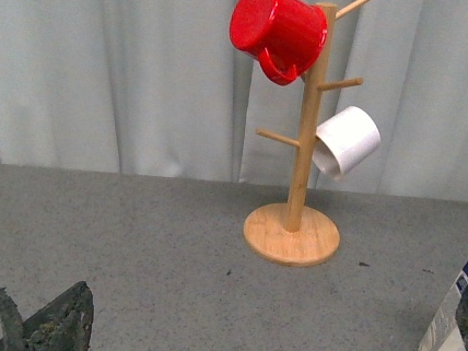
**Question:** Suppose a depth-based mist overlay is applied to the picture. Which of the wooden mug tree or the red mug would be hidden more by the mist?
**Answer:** The wooden mug tree

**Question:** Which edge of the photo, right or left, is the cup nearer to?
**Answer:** Right

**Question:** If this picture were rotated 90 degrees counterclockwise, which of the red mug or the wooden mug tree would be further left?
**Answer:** The red mug

